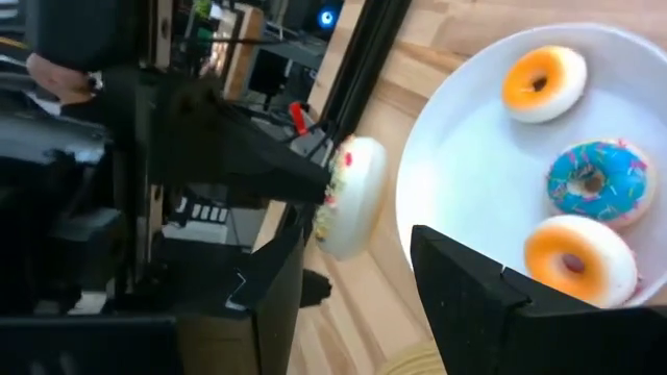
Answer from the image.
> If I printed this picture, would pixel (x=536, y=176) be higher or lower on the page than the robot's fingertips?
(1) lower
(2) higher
(2) higher
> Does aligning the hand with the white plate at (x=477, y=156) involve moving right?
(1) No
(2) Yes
(2) Yes
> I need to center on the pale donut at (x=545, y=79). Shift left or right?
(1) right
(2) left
(1) right
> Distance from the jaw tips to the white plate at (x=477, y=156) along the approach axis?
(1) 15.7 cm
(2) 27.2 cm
(1) 15.7 cm
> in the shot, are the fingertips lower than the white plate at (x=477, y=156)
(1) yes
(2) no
(1) yes
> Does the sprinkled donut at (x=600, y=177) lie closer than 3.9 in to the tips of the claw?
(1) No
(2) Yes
(1) No
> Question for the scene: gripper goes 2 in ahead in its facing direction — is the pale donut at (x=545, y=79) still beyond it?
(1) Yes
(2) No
(1) Yes
